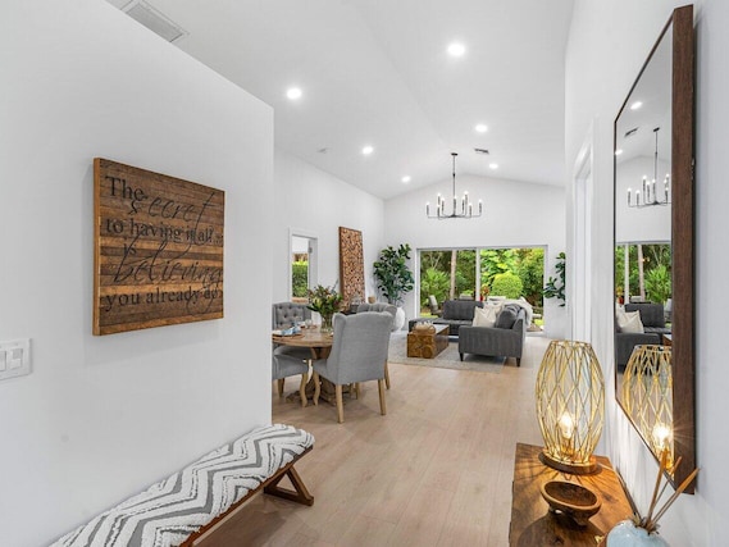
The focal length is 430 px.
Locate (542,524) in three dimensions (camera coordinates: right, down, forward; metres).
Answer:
(0.50, 0.70, 1.23)

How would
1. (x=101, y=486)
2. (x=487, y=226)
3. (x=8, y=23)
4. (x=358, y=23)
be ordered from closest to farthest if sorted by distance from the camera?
1. (x=8, y=23)
2. (x=101, y=486)
3. (x=358, y=23)
4. (x=487, y=226)

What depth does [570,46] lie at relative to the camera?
3259mm

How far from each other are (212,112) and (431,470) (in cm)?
264

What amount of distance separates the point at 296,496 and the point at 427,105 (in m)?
4.82

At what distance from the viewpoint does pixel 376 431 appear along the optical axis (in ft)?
12.0

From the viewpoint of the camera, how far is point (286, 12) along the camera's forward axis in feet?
11.3

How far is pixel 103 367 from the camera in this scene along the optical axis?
64.5 inches

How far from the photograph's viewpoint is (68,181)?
1506mm

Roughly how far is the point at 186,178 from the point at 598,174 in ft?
6.18

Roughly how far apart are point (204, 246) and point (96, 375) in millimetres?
736

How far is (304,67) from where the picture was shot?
432 centimetres

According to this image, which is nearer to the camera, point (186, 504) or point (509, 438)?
point (186, 504)

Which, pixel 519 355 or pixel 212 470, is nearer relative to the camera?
pixel 212 470

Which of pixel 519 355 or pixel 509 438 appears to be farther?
pixel 519 355

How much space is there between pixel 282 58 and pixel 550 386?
372 centimetres

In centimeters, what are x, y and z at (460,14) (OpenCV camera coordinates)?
(75, -202, 339)

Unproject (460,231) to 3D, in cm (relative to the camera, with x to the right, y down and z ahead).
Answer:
(213, -95, 971)

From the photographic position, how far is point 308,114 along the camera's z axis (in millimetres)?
5391

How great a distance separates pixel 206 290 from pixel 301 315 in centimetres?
372

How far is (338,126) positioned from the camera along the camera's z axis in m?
5.91

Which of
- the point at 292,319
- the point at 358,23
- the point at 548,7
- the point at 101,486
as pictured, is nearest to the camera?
the point at 101,486

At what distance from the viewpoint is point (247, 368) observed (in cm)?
246
